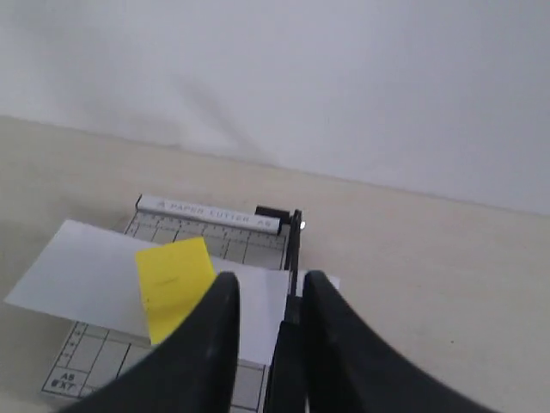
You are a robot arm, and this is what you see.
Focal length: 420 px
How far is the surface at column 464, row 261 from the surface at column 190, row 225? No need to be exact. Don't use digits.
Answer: thirteen inches
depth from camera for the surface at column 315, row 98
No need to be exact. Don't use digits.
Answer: twenty inches
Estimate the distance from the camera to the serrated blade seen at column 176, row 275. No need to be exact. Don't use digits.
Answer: not in this picture
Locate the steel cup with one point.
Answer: not in this picture
